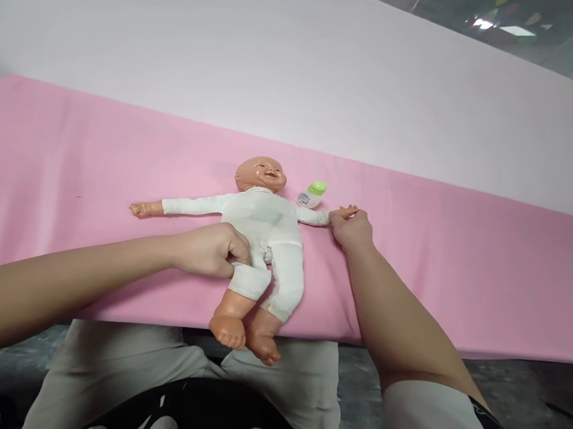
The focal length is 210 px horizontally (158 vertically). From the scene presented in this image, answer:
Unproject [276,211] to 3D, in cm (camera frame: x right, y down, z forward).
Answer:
(-2.2, -0.8, 41.3)

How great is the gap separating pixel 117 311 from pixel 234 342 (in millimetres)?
182

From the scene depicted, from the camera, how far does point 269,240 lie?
0.368 m

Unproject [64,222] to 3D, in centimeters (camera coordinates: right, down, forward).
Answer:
(-38.7, 2.0, 31.9)

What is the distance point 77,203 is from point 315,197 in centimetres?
50.0

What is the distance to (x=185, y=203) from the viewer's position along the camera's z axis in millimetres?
391

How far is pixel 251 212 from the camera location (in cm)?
39.5

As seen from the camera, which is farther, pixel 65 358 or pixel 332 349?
pixel 332 349

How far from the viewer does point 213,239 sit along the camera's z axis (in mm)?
264

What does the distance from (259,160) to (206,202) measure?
174 mm

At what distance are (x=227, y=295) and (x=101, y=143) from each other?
22.53 inches

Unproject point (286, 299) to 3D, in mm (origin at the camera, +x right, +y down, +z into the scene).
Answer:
(-3, 161, 306)

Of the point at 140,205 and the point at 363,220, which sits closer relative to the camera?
the point at 140,205

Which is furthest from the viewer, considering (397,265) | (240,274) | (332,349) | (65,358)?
(397,265)

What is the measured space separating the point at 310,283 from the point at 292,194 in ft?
1.027

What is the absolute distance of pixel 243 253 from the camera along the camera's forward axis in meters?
0.289

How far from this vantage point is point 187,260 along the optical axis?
0.842 ft

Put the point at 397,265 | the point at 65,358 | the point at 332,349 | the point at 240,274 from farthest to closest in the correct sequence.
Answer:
the point at 397,265
the point at 332,349
the point at 65,358
the point at 240,274

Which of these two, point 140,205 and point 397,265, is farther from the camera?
point 397,265

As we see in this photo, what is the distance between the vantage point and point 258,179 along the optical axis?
0.433 meters

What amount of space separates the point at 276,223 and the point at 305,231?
0.399 ft

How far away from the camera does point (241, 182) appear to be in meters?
0.460

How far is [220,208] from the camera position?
1.372ft
